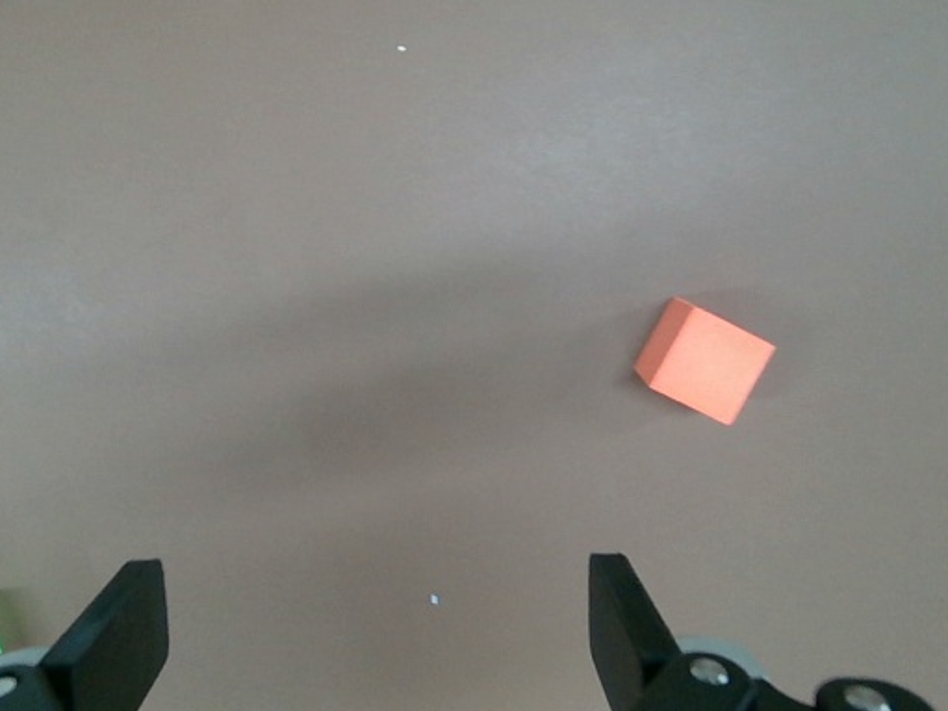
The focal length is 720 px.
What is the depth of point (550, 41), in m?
0.518
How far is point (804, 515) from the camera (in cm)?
54.1
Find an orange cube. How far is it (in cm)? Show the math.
Location: (704, 361)
Endpoints: (651, 336), (752, 386)
Apparent span = sqrt((752 - 651)^2 + (386 - 336)^2) = 113 px
True span: about 7.5 cm
Depth = focal length * true span / apparent span = 720 * 7.5 / 113 = 47.8 cm
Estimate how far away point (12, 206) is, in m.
0.575
